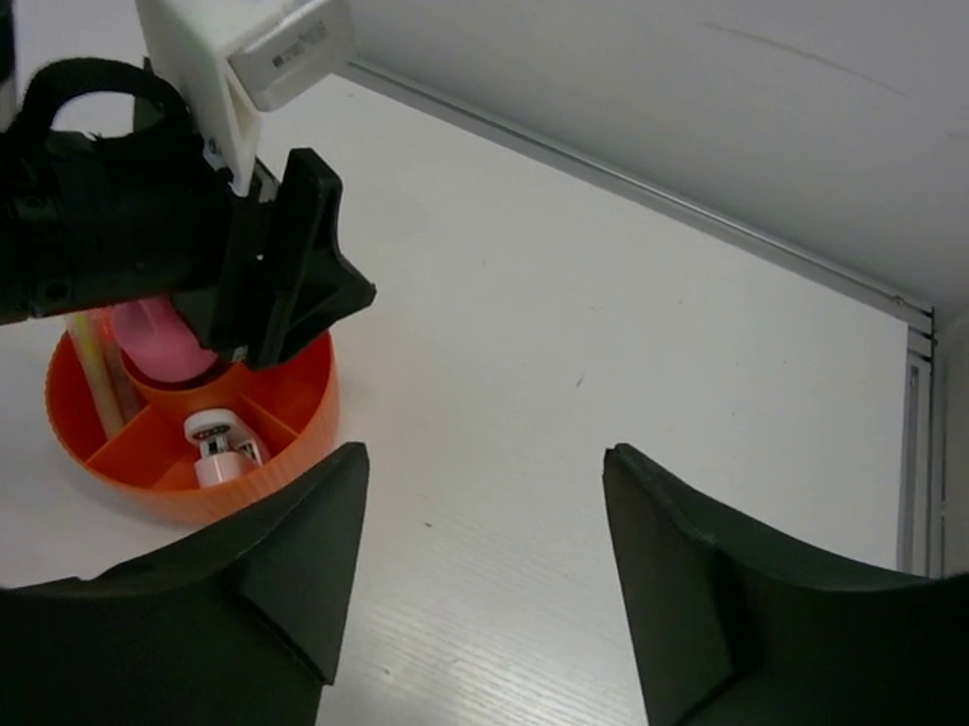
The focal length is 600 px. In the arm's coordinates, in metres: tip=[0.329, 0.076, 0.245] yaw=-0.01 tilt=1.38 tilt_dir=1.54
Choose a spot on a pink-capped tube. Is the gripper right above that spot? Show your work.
Pink-capped tube: at (220, 442)
Spot straight below the gripper: (428, 612)
Gap right in the picture ≈ -0.118 m
Gap up in the picture ≈ 0.070 m
Picture right, in the arm's axes = (cos(yaw), sin(yaw)) = (cos(-0.01), sin(-0.01)) = (1.000, -0.010)
Picture up, in the arm's axes = (-sin(yaw), cos(yaw)) = (0.010, 1.000)
Move = gap right · picture right + gap up · picture up = -0.118 · (1.000, -0.010) + 0.070 · (0.010, 1.000) = (-0.117, 0.071) m
Target = tip + move = (0.329, 0.076) + (-0.117, 0.071) = (0.212, 0.147) m
Distance to move = √((-0.117)² + 0.071²) = 0.137 m
Lined up (within 0.02 m)? 0.137 ≥ 0.02, so no
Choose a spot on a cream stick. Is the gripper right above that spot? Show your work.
Cream stick: at (100, 371)
Spot straight below the gripper: (428, 612)
Gap right in the picture ≈ -0.193 m
Gap up in the picture ≈ 0.110 m
Picture right, in the arm's axes = (cos(yaw), sin(yaw)) = (cos(-0.01), sin(-0.01)) = (1.000, -0.010)
Picture up, in the arm's axes = (-sin(yaw), cos(yaw)) = (0.010, 1.000)
Move = gap right · picture right + gap up · picture up = -0.193 · (1.000, -0.010) + 0.110 · (0.010, 1.000) = (-0.192, 0.112) m
Target = tip + move = (0.329, 0.076) + (-0.192, 0.112) = (0.137, 0.188) m
Distance to move = √((-0.192)² + 0.112²) = 0.222 m
Lined up (within 0.02 m)? 0.222 ≥ 0.02, so no
